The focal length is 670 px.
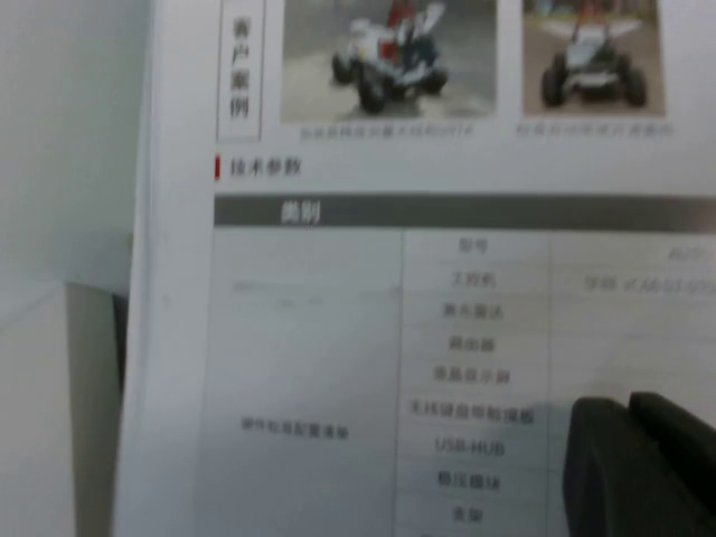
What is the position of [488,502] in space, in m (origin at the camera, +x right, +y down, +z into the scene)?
(0.036, 0.061, 0.184)

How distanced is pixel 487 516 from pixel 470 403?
0.098 feet

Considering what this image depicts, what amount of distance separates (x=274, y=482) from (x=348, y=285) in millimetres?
62

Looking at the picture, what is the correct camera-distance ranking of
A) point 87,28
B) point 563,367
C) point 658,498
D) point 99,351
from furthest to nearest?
point 99,351
point 87,28
point 563,367
point 658,498

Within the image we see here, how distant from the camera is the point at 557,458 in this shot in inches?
7.20

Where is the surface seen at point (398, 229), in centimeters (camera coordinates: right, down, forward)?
(1.3, -1.4, 19.9)

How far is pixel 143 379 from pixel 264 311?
0.043 meters

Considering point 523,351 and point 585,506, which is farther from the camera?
point 523,351

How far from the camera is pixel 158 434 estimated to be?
0.685 feet

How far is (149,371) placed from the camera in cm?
21.0

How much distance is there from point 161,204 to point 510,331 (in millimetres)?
116

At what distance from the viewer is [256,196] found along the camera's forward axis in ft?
0.691

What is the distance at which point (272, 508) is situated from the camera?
19.7 centimetres

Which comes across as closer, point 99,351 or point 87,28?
point 87,28

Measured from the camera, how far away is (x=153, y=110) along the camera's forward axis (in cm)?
21.9

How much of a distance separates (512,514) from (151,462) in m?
0.108

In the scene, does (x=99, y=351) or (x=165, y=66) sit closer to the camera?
(x=165, y=66)

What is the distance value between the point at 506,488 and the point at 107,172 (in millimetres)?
279

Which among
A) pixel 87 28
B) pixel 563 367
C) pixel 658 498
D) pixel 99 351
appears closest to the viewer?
pixel 658 498

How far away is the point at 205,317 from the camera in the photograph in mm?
210

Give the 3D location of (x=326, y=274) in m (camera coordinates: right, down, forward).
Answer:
(-0.008, -0.001, 0.203)

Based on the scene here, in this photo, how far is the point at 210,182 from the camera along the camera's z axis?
0.215 m

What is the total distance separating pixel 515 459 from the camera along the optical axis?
7.27 inches
